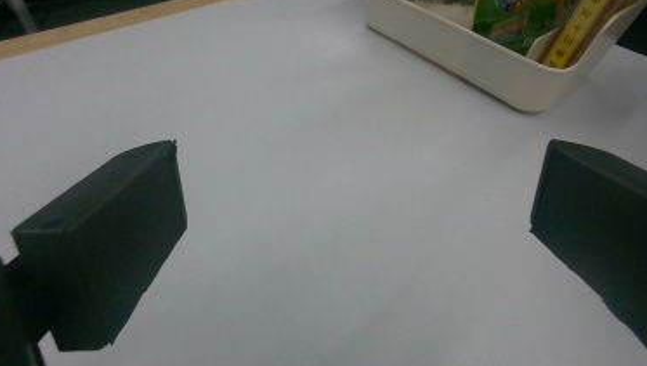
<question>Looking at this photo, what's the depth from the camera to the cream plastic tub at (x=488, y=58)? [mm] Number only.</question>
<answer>317</answer>
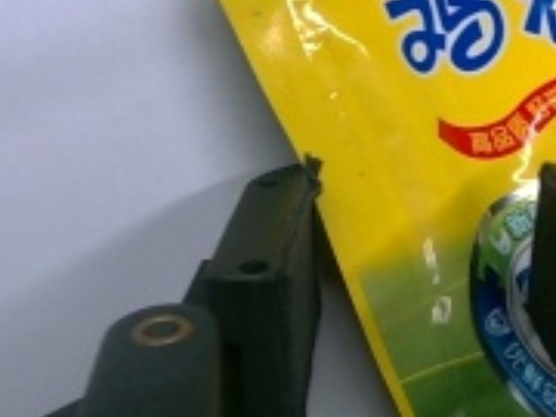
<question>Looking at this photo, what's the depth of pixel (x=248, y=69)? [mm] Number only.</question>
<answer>117</answer>
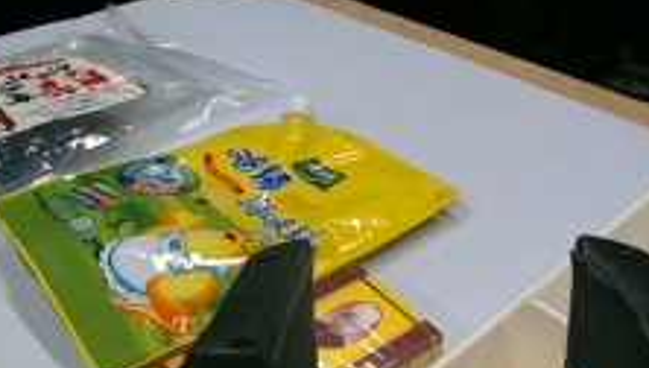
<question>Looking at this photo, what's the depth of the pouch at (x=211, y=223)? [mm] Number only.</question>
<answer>324</answer>
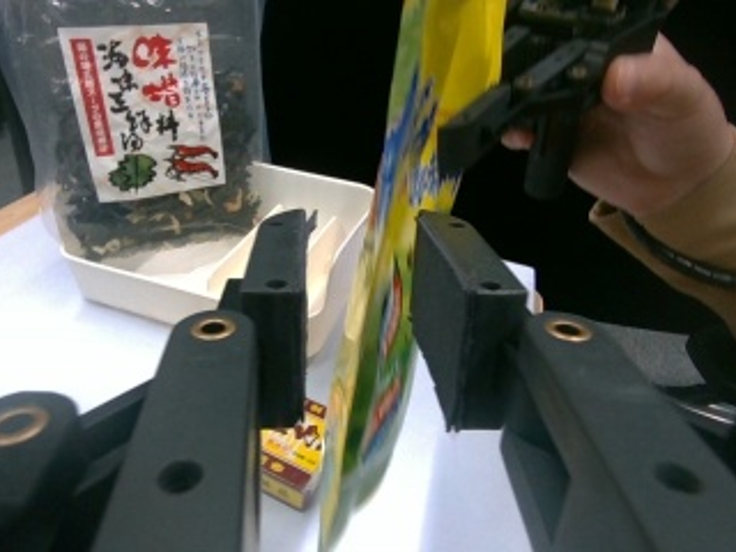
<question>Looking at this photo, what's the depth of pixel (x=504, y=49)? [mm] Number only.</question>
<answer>249</answer>
